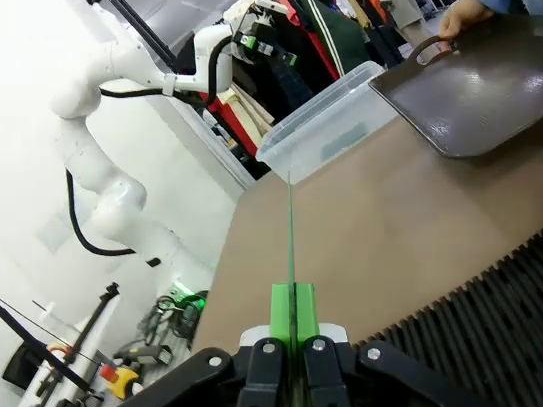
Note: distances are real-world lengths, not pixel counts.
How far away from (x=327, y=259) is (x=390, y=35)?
10.566 ft

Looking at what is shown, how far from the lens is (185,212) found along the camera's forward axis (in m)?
2.127

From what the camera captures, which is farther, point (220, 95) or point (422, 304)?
point (220, 95)

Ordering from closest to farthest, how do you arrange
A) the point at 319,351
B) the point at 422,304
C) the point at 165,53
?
the point at 319,351 → the point at 422,304 → the point at 165,53

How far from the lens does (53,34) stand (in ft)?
5.527

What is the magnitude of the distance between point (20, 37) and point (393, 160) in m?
2.288

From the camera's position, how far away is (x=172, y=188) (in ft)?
6.790

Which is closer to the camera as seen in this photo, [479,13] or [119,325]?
[479,13]

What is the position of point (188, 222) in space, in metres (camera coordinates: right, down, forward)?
(-0.504, 0.115, 2.154)

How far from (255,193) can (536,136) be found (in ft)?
2.319

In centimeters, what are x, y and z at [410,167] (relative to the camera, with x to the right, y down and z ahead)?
(20.7, -5.4, 51.0)

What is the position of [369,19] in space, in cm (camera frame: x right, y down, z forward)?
(91.1, -174.7, 303.0)

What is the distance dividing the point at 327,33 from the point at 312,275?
1.502 meters

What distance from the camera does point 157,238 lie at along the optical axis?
0.943 meters

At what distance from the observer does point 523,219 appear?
11.15 inches

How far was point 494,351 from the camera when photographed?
0.199 metres

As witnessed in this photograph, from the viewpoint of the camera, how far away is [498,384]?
176mm

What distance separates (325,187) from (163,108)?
5.110 ft

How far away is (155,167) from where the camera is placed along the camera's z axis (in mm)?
2021

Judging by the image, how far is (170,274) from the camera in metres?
0.958

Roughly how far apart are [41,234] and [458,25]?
2711 mm

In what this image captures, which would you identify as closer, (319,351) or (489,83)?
(319,351)

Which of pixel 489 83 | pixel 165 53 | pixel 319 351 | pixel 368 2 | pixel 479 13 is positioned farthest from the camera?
pixel 368 2
